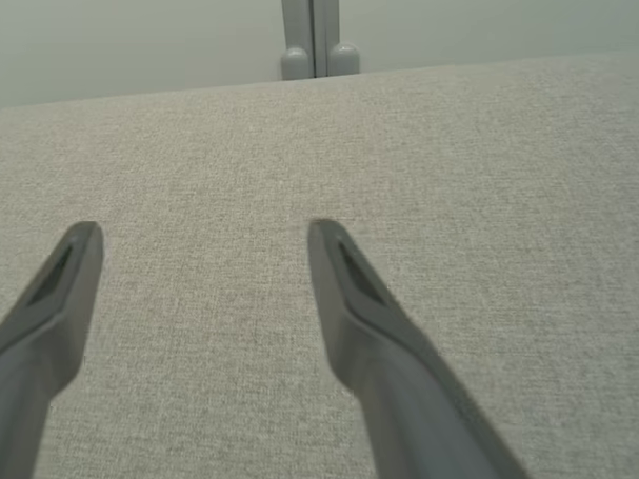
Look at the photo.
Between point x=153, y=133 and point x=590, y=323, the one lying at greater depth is point x=153, y=133.
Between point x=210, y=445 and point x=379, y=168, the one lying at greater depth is point x=379, y=168.
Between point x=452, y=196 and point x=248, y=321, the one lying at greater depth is point x=452, y=196.
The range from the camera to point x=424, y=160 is 305 millimeters.
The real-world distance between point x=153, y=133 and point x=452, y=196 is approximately 198 millimeters.
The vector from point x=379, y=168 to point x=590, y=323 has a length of 121 millimeters.
